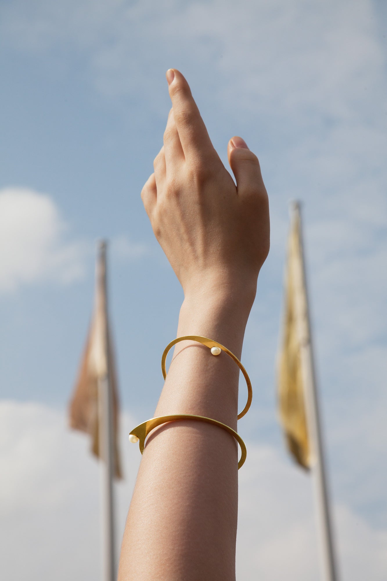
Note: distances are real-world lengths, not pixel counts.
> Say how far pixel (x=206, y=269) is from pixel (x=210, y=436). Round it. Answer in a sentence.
I'd say 6 in.
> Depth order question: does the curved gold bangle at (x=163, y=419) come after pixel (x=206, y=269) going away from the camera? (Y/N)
N.
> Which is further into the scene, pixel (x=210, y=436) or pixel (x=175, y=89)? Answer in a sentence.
The more distant is pixel (x=175, y=89).
